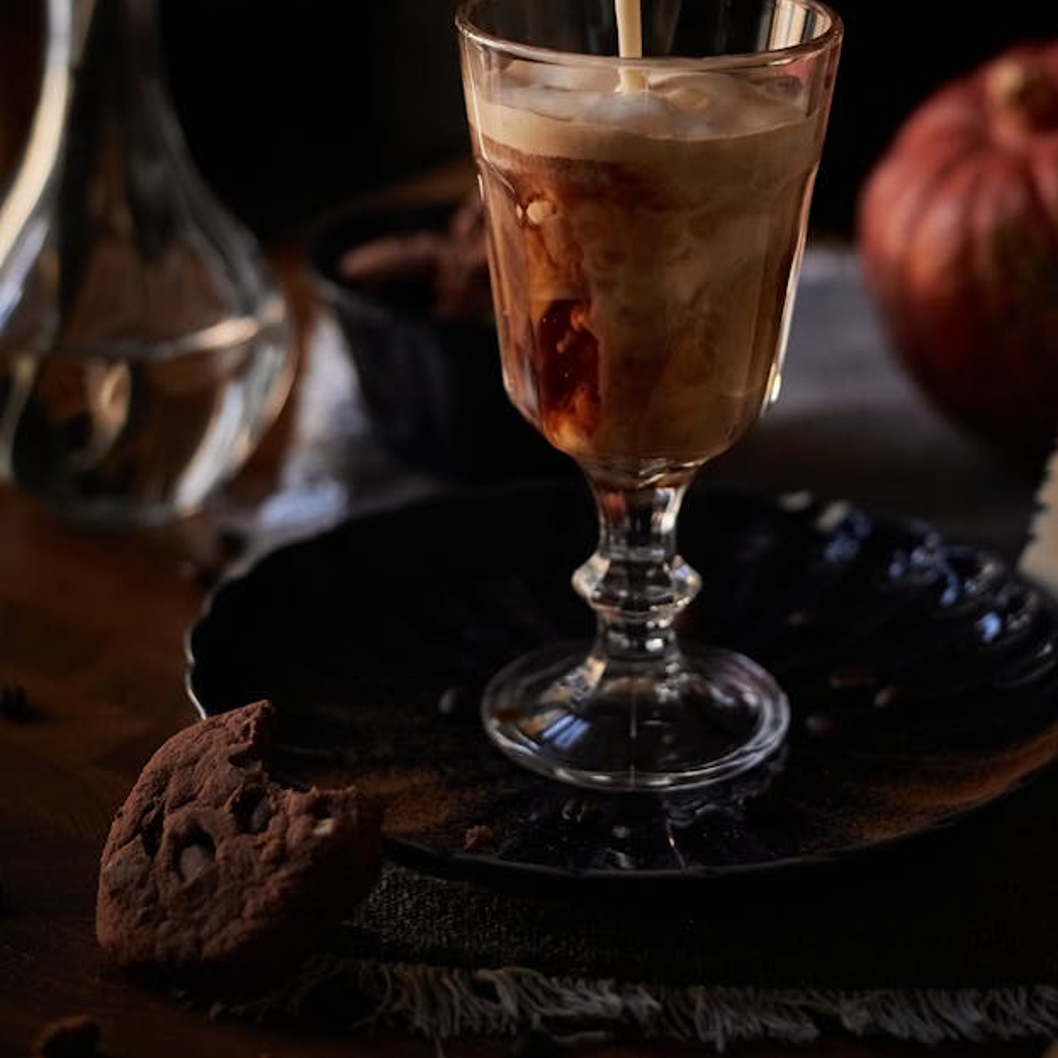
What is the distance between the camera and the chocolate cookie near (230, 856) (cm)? Looks like 64.2 centimeters.
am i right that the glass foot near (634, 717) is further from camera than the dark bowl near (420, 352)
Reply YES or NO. NO
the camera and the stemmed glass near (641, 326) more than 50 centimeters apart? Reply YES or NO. YES
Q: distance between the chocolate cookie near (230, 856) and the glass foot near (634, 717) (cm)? 11.8 centimeters or so.
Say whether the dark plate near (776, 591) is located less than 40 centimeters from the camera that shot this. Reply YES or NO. NO
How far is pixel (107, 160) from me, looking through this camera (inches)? It's roughly 33.7 inches from the lens.
